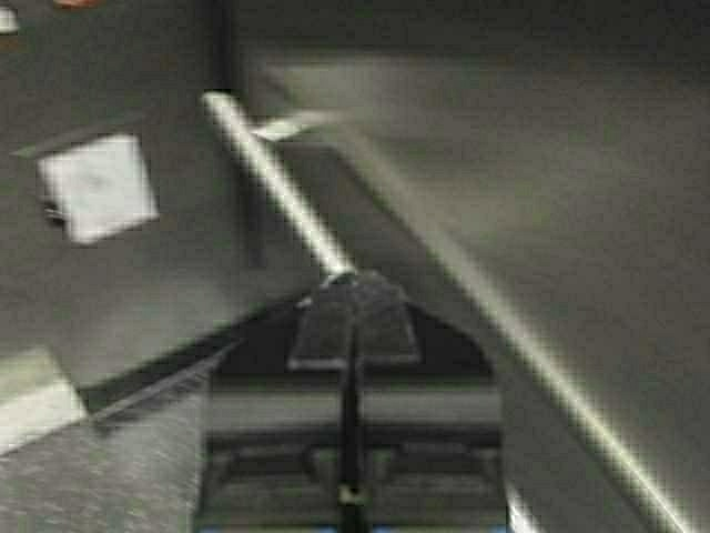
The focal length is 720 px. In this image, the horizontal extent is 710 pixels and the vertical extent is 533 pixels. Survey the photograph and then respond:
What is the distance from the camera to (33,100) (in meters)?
0.703

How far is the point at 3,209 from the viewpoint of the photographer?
0.773 metres

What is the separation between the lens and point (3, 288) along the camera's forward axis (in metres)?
0.854

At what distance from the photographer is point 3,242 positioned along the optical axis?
0.808 meters
